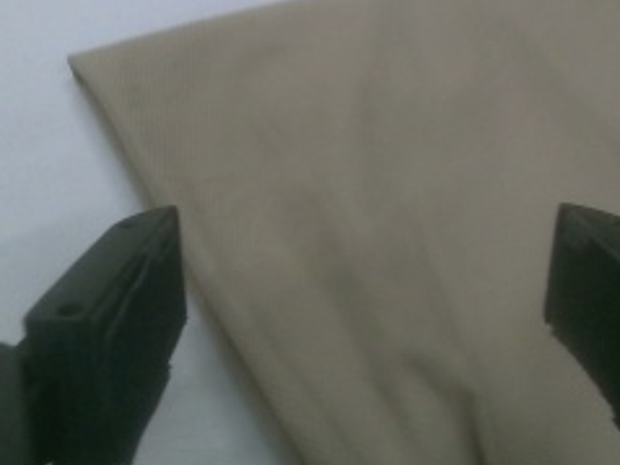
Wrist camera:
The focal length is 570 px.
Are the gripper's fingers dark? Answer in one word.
Yes

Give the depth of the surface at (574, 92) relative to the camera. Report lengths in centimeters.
16.1

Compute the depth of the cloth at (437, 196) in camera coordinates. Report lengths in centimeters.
14.3

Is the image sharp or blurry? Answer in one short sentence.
The image is rather blurry.

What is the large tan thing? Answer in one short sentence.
It is a piece of fabric with some wrinkles.

